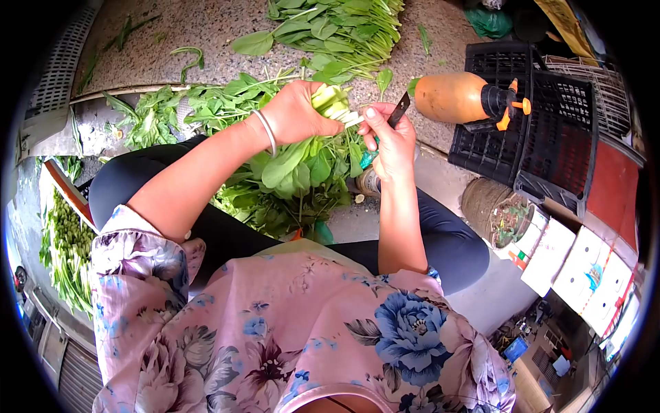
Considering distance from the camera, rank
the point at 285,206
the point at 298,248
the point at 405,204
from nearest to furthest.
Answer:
the point at 405,204
the point at 298,248
the point at 285,206

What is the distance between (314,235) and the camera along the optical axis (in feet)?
1.815

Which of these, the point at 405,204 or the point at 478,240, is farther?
the point at 478,240

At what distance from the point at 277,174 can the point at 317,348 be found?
0.246 m

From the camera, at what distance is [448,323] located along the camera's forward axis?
0.160 m

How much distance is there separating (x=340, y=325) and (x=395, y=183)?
0.203 meters

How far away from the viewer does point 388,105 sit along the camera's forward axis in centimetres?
25.6

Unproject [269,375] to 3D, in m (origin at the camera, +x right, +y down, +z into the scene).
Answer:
(-0.049, 0.125, 0.126)

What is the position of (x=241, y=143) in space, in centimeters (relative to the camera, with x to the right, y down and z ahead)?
(-8.7, -7.0, 18.3)

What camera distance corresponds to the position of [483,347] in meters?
0.125

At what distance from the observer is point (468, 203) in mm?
816

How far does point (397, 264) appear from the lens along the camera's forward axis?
31.8cm

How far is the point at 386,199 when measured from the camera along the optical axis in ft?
1.018

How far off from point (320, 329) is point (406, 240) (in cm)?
20.7

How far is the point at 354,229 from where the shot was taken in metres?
0.891

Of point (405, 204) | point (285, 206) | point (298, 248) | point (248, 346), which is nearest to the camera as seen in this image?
point (248, 346)

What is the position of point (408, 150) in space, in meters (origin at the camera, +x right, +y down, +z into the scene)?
(0.104, -0.089, 0.264)

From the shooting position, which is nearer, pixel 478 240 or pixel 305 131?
pixel 305 131

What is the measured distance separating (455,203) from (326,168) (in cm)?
72.5

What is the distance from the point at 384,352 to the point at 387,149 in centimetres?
23.3

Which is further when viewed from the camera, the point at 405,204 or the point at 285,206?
the point at 285,206

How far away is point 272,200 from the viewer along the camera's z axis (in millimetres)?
488

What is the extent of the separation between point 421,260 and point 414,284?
2.23 inches
